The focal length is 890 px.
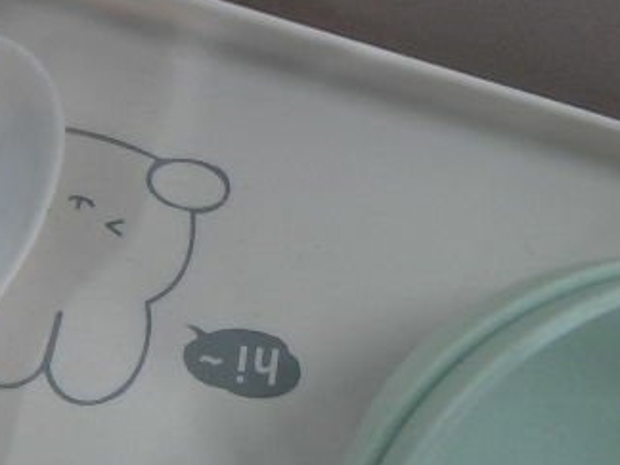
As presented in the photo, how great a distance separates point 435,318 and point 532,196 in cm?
3.8

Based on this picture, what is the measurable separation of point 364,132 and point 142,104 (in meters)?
0.053

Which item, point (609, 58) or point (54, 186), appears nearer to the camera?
point (54, 186)

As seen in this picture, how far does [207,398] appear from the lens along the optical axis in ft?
0.704

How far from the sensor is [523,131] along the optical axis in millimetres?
217

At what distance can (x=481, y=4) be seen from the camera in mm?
214

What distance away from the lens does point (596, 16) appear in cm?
21.9

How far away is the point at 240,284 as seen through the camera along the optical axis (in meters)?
0.212

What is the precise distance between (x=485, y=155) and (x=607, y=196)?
33mm

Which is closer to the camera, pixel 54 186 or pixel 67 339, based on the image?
pixel 54 186

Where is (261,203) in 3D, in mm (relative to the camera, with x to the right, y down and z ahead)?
(-12, -7, 211)

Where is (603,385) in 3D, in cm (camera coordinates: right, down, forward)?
(6.4, 3.4, 20.0)

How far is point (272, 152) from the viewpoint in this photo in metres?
0.209

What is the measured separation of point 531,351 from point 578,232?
5.0cm

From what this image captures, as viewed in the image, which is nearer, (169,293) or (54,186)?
(54,186)

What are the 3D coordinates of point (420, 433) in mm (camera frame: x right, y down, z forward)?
(22, 40, 183)

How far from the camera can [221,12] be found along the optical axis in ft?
0.653

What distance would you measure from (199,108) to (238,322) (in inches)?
2.04

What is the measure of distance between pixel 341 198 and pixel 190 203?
3.6 cm

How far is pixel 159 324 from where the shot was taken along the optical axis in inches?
8.29

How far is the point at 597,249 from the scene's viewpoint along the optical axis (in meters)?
0.225
